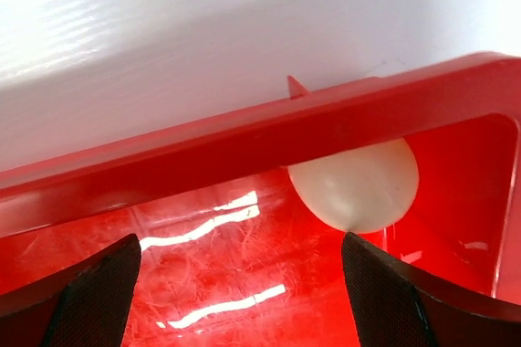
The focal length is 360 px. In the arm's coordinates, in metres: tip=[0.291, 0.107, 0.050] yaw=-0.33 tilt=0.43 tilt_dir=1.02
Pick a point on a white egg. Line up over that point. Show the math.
White egg: pixel (361, 189)
Going straight down, the gripper lands at: (228, 182)
Error right in the image ≈ 0.051 m
Error up in the image ≈ 0.020 m
Image right, in the arm's axes = (cos(yaw), sin(yaw)) = (cos(-0.33), sin(-0.33)) = (0.946, -0.324)
Image up, in the arm's axes = (-sin(yaw), cos(yaw)) = (0.324, 0.946)
Move = error right × image right + error up × image up = 0.051 × (0.946, -0.324) + 0.020 × (0.324, 0.946) = (0.055, 0.002) m
New position = tip + move = (0.291, 0.107) + (0.055, 0.002) = (0.346, 0.109) m
Distance to move = √(0.055² + 0.002²) = 0.055 m
Lined up before the move (within 0.02 m)? 0.055 ≥ 0.02, so no
